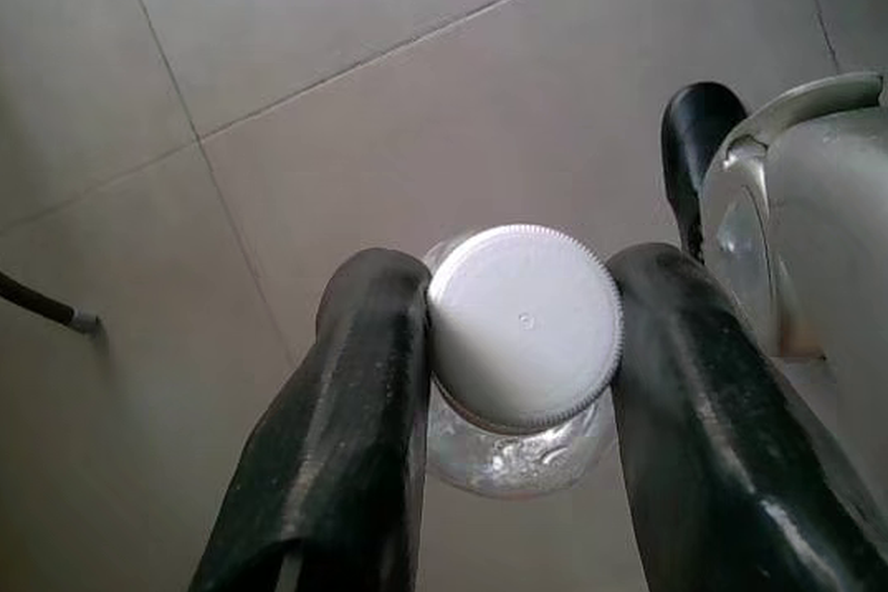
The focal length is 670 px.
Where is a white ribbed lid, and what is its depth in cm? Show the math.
Pixel: (523, 301)
Endpoints: (520, 225), (531, 428)
Size in pixels = sqrt((531 - 520)^2 + (428 - 225)^2) = 203 px
Actual size ≈ 2.6 cm
Depth = focal length * actual size / size in pixels = 670 * 2.6 / 203 = 8.6 cm
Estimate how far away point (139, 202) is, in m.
0.711
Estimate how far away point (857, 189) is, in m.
0.165
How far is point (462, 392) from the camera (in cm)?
8.5
